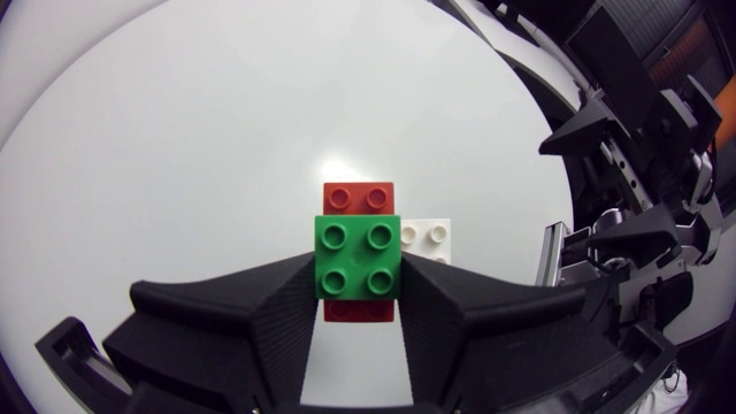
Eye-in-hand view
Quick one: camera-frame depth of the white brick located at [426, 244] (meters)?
~0.128 m

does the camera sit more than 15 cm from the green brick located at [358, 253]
no

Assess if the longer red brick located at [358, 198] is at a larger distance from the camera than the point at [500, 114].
no

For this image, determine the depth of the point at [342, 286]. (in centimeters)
~9.3 cm

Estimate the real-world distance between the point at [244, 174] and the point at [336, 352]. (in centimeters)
~20.2 cm

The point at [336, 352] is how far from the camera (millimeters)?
~212 mm

